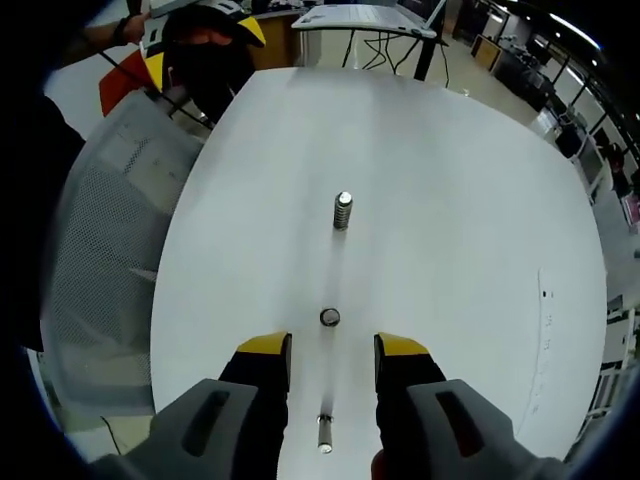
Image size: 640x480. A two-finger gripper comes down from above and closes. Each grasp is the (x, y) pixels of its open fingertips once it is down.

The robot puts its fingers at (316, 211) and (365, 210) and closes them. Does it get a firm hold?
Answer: Yes

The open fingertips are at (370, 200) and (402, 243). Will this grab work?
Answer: No

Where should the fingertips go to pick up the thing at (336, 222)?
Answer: [[322, 212], [360, 218]]

